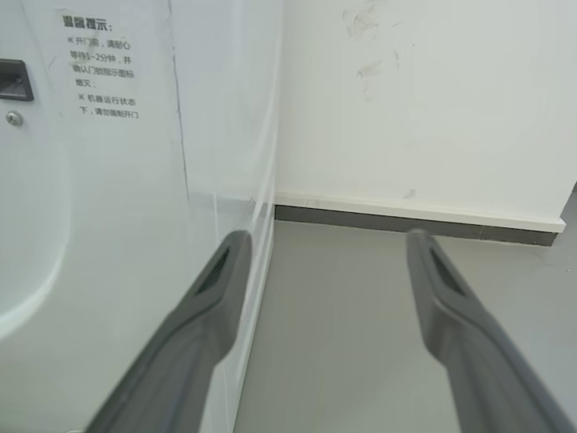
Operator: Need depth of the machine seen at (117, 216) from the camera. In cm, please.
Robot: Its depth is about 25.4cm.
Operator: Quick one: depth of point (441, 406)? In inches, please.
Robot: Maybe 23.1in.
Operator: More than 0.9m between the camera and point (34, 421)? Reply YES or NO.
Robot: NO
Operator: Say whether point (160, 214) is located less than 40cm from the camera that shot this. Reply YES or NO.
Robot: YES
